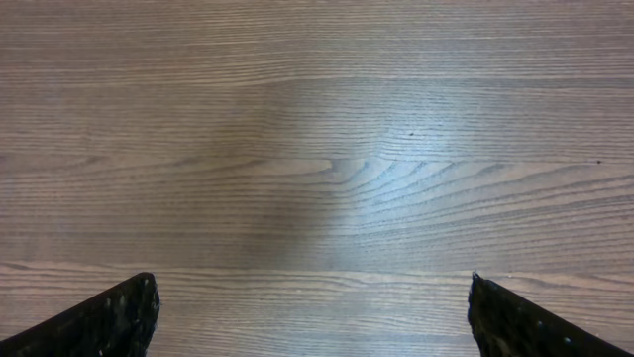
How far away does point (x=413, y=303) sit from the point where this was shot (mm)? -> It's roughly 357 mm from the lens.
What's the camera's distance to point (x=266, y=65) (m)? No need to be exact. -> 0.35 m from the camera.
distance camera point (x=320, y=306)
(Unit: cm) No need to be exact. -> Maybe 36 cm.
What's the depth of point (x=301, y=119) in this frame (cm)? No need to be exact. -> The depth is 35 cm.
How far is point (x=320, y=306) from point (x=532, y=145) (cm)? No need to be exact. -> Around 29 cm.
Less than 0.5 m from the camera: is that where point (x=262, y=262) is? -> yes
